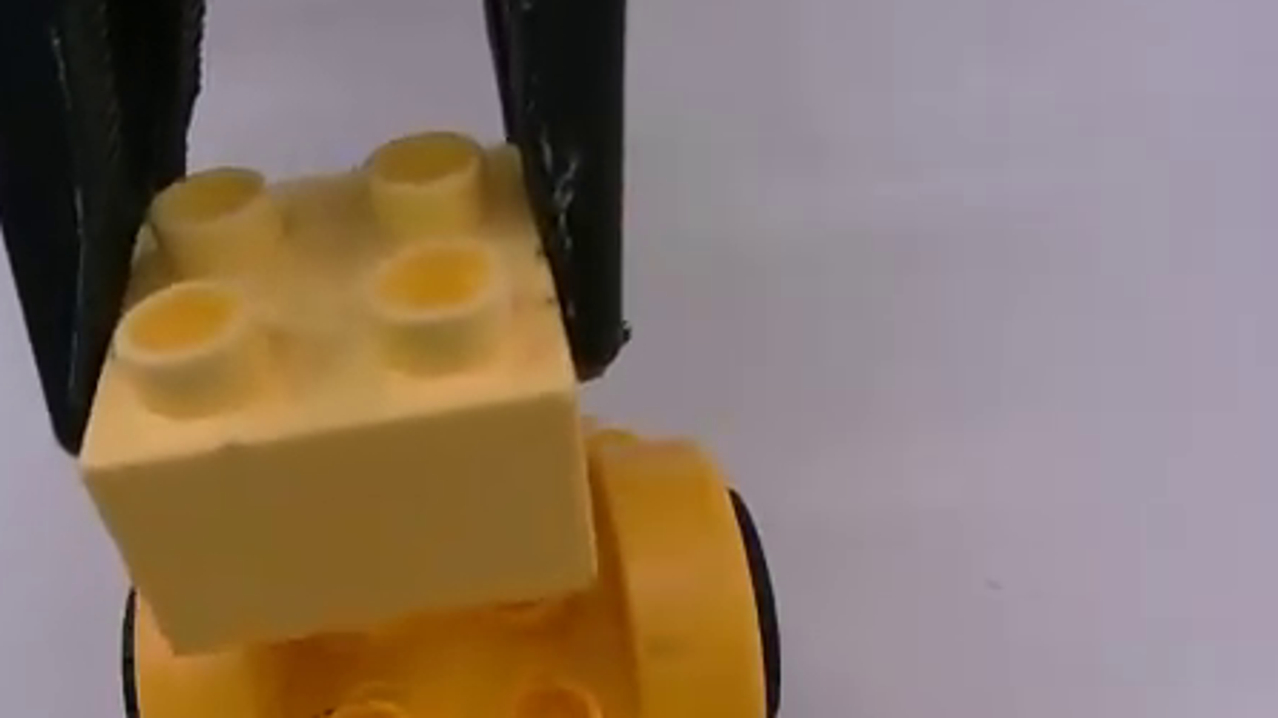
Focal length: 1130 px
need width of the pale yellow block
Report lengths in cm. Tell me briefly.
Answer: Approximately 3.2 cm.
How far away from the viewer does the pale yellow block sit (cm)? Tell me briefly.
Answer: Estimated at 7.8 cm.
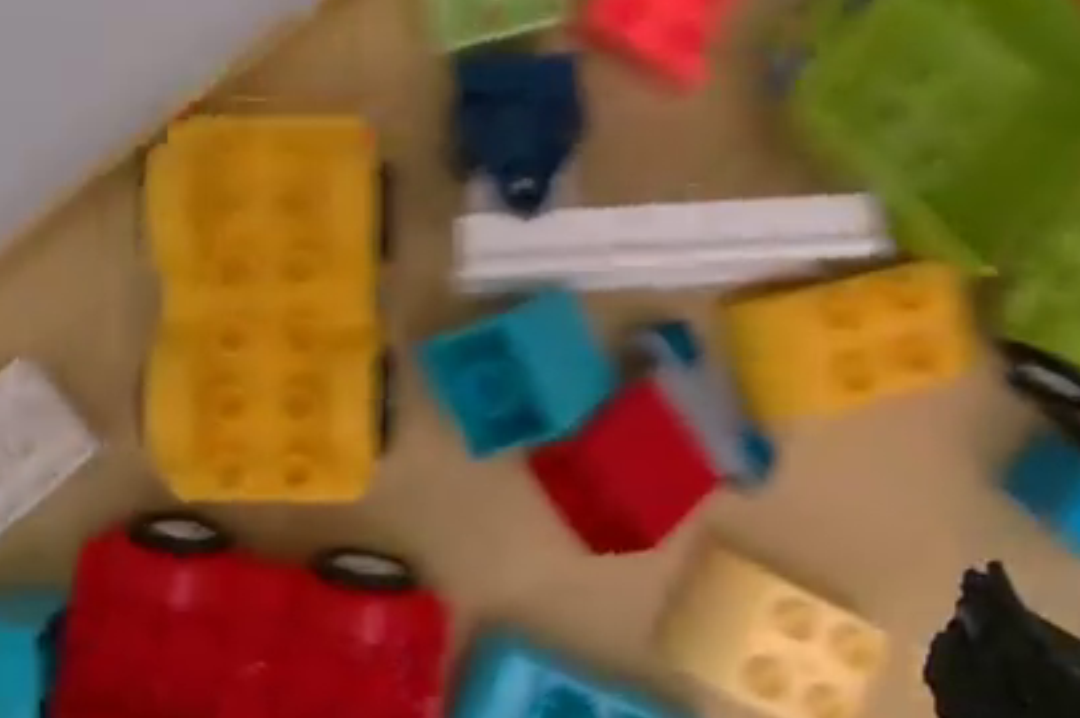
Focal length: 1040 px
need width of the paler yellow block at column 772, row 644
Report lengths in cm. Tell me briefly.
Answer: Approximately 3.3 cm.
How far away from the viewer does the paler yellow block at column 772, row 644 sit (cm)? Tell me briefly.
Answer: Estimated at 26.5 cm.
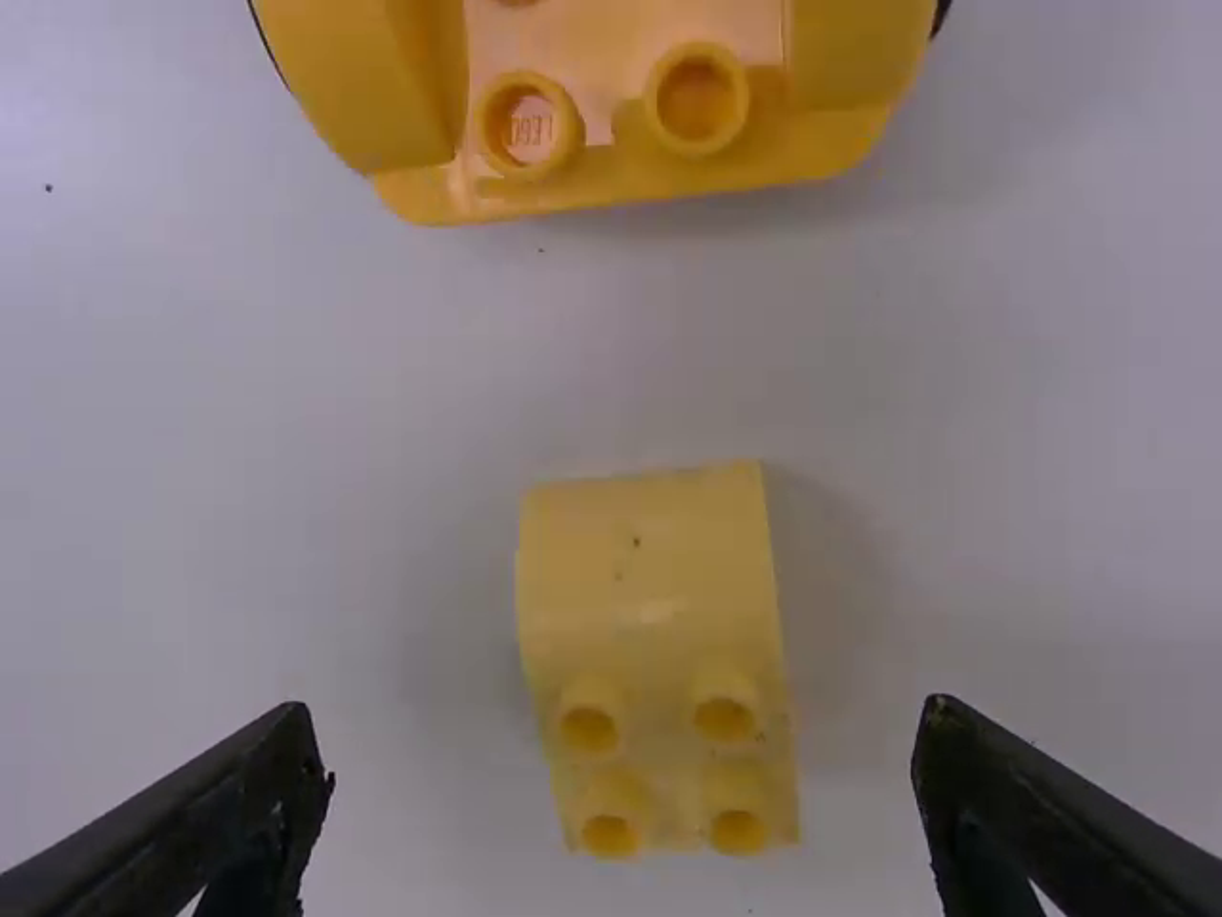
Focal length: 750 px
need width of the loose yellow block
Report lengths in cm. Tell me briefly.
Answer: Approximately 2.7 cm.
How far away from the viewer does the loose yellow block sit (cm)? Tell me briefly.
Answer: Estimated at 8.4 cm.
